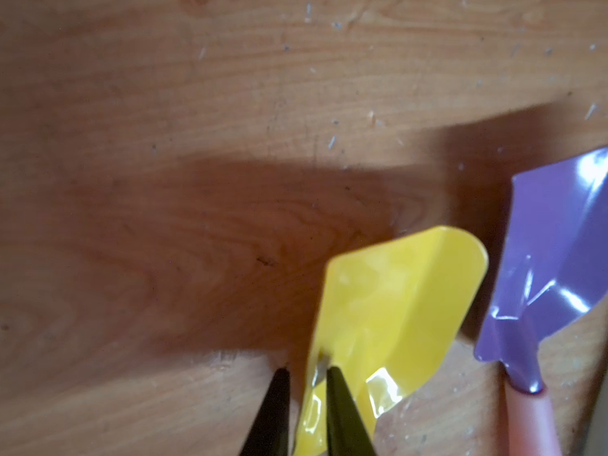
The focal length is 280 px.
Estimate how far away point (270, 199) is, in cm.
9.4
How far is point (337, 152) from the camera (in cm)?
9.6
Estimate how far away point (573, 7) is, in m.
0.105
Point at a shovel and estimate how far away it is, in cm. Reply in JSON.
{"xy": [583, 201], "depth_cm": 10.5}
